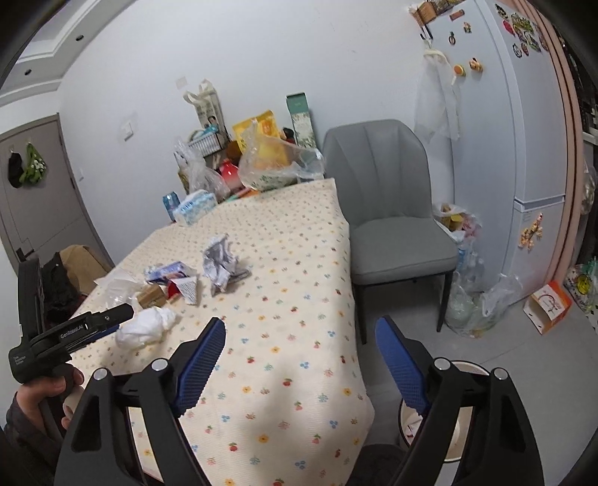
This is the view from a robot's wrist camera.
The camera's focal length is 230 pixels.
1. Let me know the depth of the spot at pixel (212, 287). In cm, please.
31.5cm
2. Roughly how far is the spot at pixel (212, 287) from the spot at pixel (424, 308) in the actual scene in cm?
105.6cm
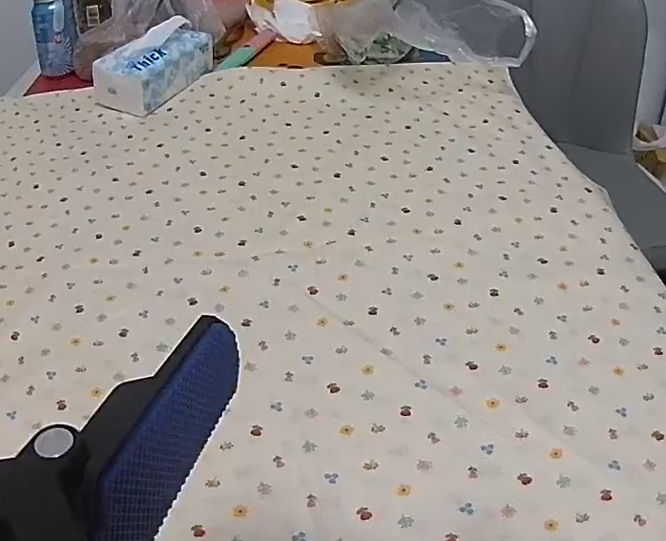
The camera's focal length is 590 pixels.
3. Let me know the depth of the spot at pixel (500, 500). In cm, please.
29.3cm
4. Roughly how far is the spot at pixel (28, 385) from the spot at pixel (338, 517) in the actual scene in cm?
22.0cm
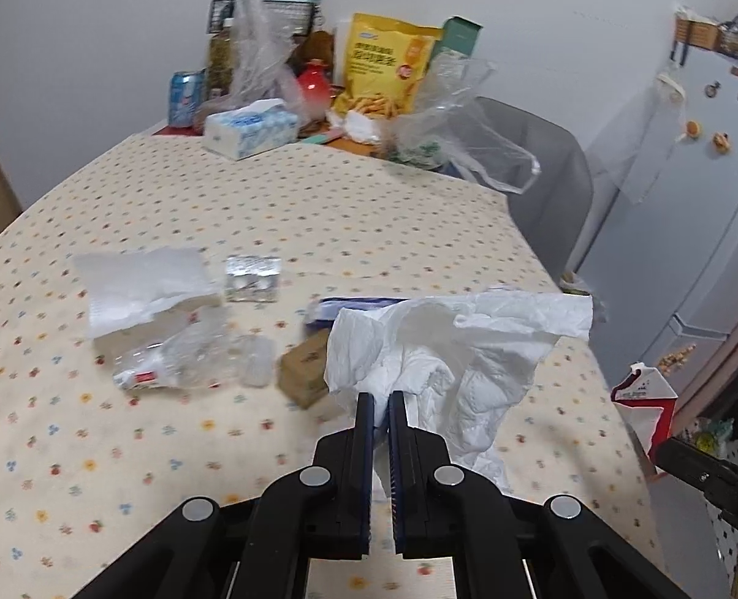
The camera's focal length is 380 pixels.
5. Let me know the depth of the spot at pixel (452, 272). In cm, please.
39.7cm
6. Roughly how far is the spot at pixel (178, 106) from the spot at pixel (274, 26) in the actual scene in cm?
24.3cm
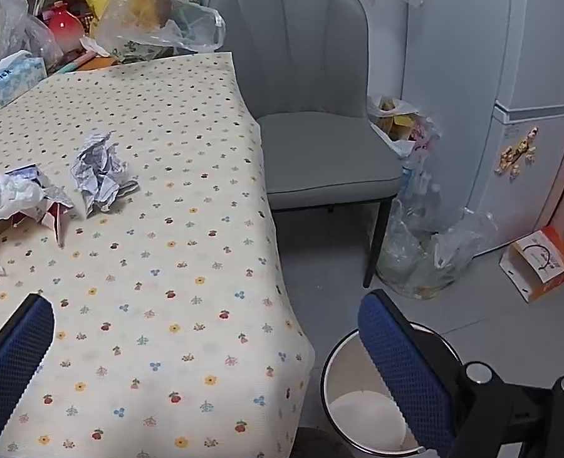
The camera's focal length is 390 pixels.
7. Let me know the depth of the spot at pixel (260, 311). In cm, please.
28.1cm
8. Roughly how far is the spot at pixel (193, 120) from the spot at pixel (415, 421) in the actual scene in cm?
48.3cm
